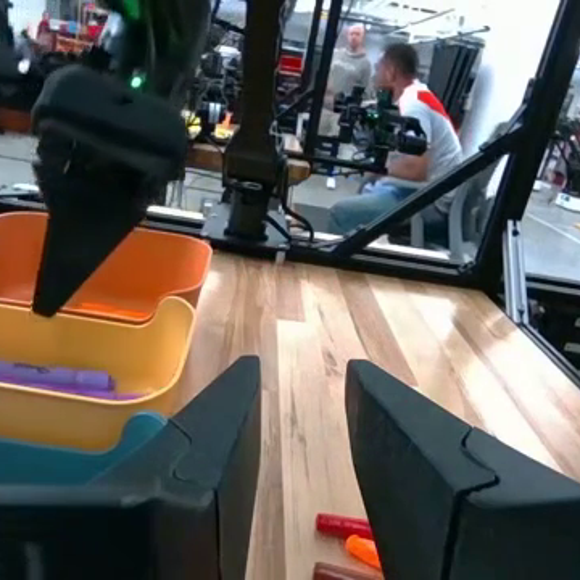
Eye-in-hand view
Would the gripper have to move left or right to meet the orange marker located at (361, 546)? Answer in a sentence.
In this image, the orange marker located at (361, 546) sits on the gripper's right.
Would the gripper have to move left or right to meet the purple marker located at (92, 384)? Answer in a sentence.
In this image, the purple marker located at (92, 384) sits on the gripper's left.
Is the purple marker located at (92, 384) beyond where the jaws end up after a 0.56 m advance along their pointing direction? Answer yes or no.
No
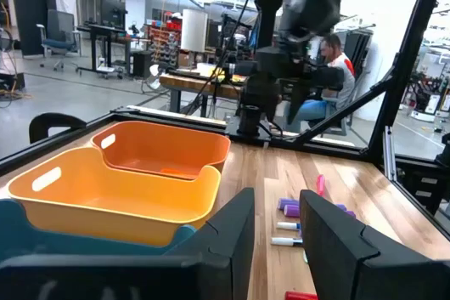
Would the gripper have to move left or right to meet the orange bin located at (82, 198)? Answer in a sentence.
In this image, the orange bin located at (82, 198) sits on the gripper's left.
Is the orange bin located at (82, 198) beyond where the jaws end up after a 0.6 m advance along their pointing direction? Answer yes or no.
No
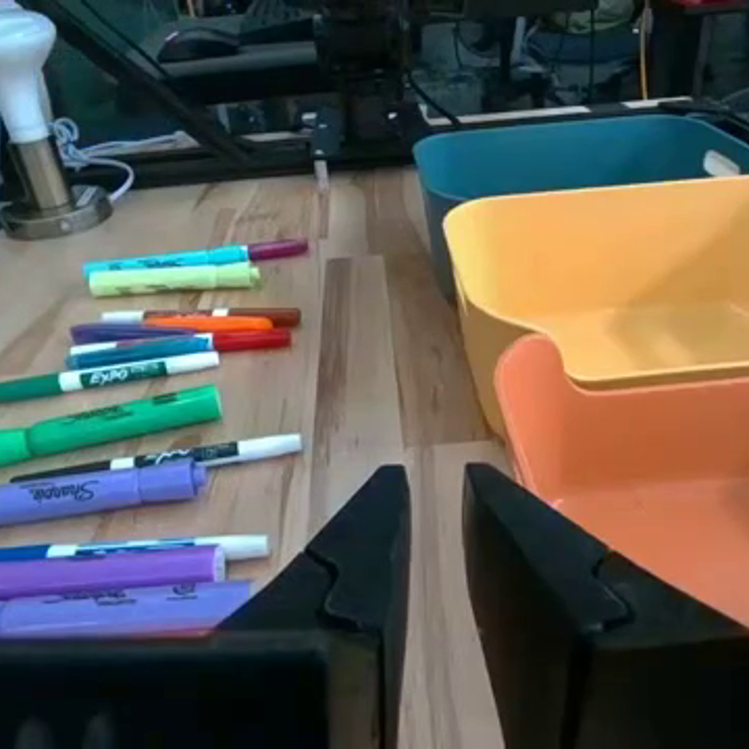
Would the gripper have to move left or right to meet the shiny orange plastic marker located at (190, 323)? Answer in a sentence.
In this image, the shiny orange plastic marker located at (190, 323) sits on the gripper's left.
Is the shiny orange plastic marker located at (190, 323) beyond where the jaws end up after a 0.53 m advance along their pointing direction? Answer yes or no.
No
